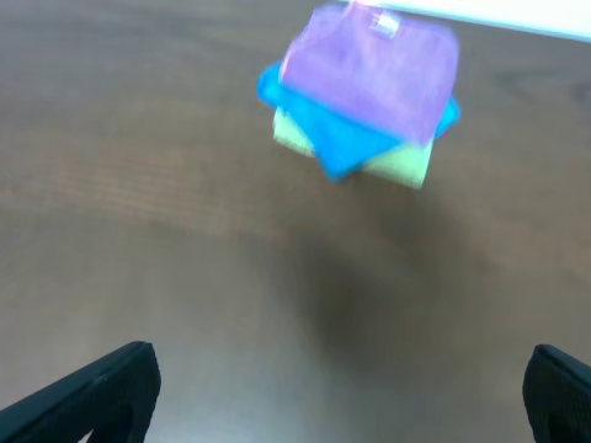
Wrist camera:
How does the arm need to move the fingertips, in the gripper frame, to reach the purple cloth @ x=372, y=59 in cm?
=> Head 3.2 cm to the right, 4.5 cm up and 32.4 cm forward.
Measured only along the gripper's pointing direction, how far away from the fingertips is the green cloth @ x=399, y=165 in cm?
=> I'd say 29.5 cm.
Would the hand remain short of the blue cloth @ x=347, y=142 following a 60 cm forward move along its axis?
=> No
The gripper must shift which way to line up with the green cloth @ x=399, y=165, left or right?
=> Confirmed: right.
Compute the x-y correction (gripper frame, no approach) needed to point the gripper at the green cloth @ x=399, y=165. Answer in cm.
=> To center the green cloth @ x=399, y=165 on the tool axis, the gripper moves 5.9 cm to the right and 4.7 cm down.
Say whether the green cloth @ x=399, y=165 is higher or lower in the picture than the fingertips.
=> The green cloth @ x=399, y=165 is higher in the picture.
